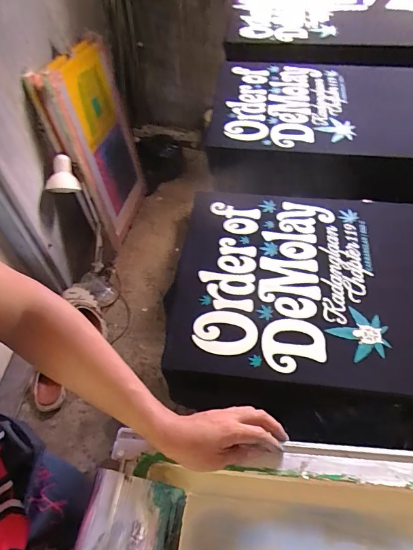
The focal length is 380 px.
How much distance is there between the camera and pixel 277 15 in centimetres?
139.1

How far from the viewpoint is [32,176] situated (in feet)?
4.34

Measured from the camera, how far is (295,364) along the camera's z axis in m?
0.60

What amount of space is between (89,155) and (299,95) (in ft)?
2.80

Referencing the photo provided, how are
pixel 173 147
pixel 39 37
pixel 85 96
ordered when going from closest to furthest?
pixel 39 37
pixel 85 96
pixel 173 147

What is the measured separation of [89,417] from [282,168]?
3.712 feet

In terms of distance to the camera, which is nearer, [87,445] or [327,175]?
[327,175]

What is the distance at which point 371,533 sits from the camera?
1.453ft

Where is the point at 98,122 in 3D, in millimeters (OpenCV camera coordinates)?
(-463, -655, 1636)

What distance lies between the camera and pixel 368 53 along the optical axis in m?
1.24

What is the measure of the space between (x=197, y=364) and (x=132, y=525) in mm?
233

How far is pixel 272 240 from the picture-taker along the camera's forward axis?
2.460 ft

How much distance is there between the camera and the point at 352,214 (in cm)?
78.1

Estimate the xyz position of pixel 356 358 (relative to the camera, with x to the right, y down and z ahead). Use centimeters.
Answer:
(23.8, 13.3, 60.3)

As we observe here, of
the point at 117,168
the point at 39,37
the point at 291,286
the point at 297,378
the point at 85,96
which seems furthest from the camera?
the point at 117,168

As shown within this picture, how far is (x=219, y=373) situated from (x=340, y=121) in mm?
730

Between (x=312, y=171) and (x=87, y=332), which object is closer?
(x=87, y=332)

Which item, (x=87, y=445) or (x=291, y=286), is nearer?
(x=291, y=286)

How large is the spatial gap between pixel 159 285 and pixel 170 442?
1.33 meters

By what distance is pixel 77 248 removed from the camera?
1.65 meters

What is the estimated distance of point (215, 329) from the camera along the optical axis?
63.7 centimetres

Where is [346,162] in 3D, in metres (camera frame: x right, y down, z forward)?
(0.344, -0.277, 0.939)

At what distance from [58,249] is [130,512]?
1.27 meters
